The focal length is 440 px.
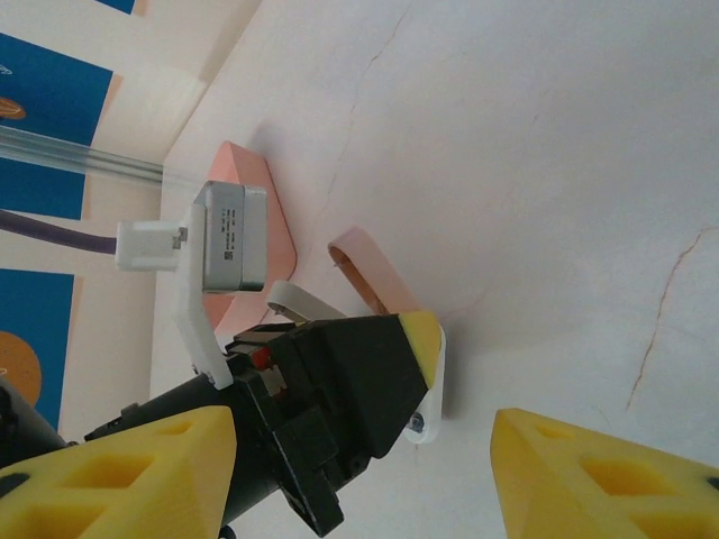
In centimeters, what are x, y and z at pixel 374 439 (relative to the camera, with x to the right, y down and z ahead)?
(0.7, 6.7, 17.3)

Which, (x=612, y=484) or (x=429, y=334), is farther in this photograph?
(x=429, y=334)

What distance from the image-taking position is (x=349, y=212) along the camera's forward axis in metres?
0.340

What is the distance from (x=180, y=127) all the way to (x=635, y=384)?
2.793ft

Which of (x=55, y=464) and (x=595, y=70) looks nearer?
(x=55, y=464)

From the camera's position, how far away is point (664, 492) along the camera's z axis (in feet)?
0.201

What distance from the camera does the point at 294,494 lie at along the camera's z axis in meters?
0.153

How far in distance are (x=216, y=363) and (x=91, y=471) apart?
9.6cm

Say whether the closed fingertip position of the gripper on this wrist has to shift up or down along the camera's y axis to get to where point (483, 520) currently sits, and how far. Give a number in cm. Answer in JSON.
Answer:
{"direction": "down", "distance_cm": 9.1}

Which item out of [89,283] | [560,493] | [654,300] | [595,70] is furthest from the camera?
[89,283]

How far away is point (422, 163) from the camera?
281 mm

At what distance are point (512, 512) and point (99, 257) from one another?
931 mm

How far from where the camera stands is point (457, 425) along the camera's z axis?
23.6 cm

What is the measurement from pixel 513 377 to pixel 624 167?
0.346ft

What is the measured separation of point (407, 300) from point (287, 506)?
250 millimetres

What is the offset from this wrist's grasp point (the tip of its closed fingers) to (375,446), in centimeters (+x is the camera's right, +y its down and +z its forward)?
(0.6, 3.6, 7.9)

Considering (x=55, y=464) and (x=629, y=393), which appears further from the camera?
(x=629, y=393)

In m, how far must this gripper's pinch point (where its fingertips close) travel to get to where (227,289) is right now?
0.098

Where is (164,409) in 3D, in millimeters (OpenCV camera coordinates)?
(-71, 51, 161)

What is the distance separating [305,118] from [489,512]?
0.352m

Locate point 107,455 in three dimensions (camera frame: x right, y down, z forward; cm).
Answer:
(-4.0, 3.0, 7.0)

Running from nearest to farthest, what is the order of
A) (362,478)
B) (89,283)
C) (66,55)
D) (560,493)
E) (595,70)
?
1. (560,493)
2. (595,70)
3. (362,478)
4. (66,55)
5. (89,283)

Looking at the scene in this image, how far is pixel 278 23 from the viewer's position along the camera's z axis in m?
0.500

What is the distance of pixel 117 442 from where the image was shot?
0.238 feet

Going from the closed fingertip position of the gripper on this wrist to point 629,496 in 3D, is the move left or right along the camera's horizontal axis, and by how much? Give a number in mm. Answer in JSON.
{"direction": "right", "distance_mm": 35}

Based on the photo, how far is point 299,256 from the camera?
39.6 centimetres

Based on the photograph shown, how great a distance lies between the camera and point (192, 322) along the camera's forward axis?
0.162 meters
